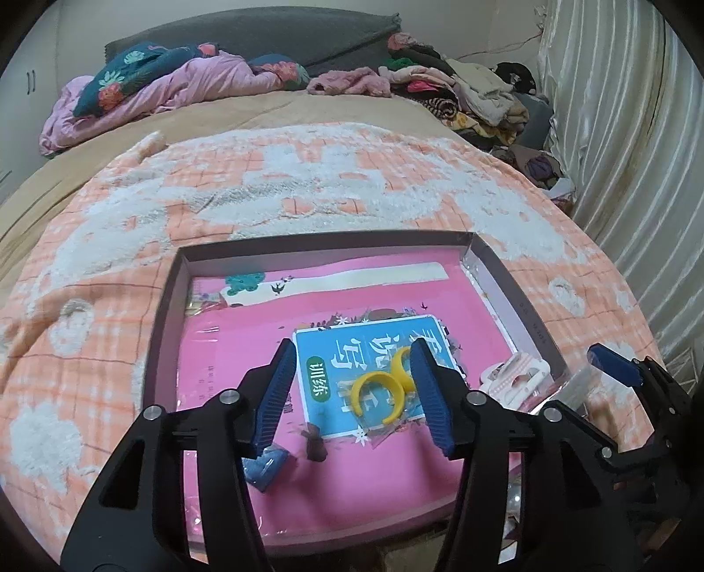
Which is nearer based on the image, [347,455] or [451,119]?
[347,455]

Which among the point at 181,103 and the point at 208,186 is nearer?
the point at 208,186

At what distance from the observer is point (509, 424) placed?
61 mm

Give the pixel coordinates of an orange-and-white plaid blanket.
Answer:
(110, 282)

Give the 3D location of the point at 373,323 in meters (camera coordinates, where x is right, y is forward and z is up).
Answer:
(0.018, 0.217, -0.035)

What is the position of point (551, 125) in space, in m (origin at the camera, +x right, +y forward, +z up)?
(1.341, 1.212, 1.037)

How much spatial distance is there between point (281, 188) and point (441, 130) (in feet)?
2.29

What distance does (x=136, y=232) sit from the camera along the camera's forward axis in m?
0.26

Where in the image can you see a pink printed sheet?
(352, 475)

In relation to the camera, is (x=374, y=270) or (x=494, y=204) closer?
(x=374, y=270)

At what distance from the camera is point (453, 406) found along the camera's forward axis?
0.07m

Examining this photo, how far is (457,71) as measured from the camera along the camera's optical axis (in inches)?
50.21

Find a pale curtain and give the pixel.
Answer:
[616, 132]

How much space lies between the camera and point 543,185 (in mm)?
1127

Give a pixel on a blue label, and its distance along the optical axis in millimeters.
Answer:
(335, 365), 186 millimeters

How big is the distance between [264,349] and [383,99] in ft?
4.24

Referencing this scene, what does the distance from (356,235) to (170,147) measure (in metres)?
0.57

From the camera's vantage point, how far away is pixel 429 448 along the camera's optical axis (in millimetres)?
152

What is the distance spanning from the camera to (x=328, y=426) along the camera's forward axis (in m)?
0.16

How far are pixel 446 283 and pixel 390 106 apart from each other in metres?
1.00

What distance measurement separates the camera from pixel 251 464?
0.375ft
